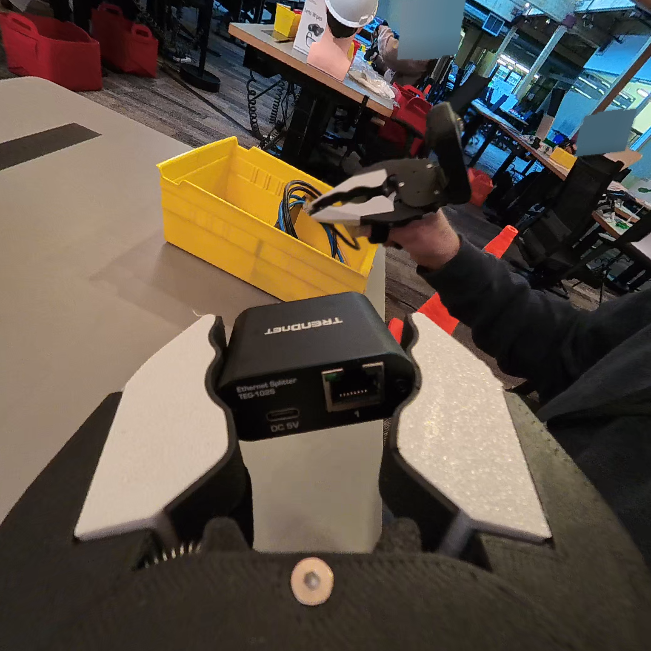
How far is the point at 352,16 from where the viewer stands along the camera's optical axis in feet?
4.496

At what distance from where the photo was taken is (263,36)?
1.568 m

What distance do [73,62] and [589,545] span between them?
119.93 inches

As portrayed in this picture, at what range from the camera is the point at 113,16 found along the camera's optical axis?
102.63 inches

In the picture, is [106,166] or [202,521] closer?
[202,521]

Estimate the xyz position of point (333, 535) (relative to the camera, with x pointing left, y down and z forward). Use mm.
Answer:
(-6, 187, 294)

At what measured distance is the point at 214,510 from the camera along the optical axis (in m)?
0.068

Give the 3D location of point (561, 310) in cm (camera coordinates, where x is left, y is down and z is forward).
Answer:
(-30.1, -1.7, 45.1)

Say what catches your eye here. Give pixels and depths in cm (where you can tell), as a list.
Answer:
- yellow bin (224, 227): 42.8 cm
- orange cone (441, 311)
- small black switch (315, 364): 9.1 cm
- grey table (16, 289): 33.8 cm

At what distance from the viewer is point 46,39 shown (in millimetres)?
1933

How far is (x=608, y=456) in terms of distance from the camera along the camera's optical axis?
260 mm

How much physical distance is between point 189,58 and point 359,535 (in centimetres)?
453.4

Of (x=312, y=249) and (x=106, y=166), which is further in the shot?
(x=106, y=166)

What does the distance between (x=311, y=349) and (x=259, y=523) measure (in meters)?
0.246

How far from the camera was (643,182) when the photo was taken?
9.034 feet

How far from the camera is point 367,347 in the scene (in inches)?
3.71

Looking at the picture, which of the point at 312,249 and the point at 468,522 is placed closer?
the point at 468,522

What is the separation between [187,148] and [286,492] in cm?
70.0
